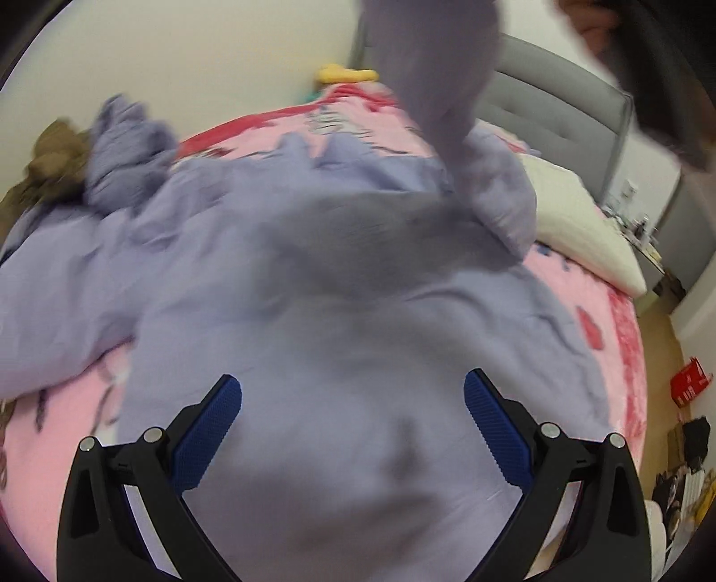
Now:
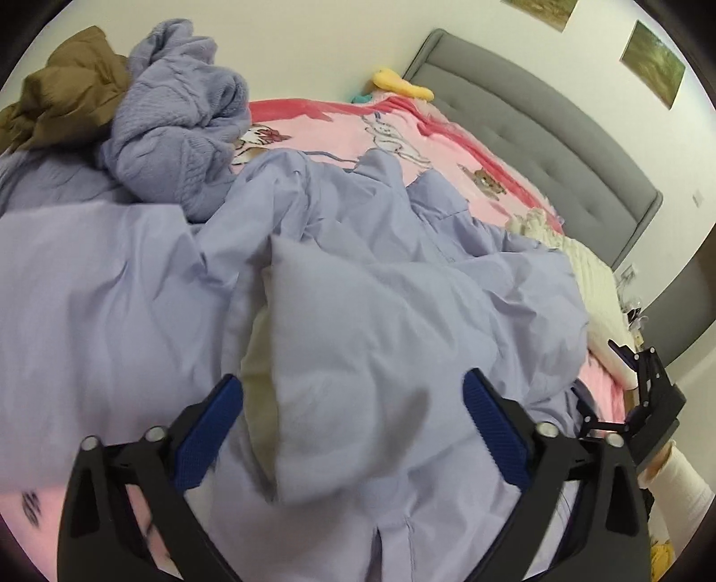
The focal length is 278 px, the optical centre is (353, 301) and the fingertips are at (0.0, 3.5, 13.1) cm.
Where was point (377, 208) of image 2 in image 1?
[274, 175]
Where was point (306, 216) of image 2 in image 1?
[210, 195]
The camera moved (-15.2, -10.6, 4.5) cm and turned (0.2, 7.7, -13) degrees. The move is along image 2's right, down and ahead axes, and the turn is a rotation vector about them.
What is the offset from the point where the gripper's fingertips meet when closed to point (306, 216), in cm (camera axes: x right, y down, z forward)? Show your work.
Match in image 1: (210, 195)
Lens distortion: too large to triangulate
Depth ≈ 23.3 cm
Right of the camera ≈ -4.1 cm
Down from the camera ≈ -7.4 cm
Offset = (right, down, depth) − fingertips = (-4.1, -7.4, 23.3) − (0.0, 3.5, 13.1) = (-4.1, -10.9, 10.2) cm
Is that point where the fingertips would close? no
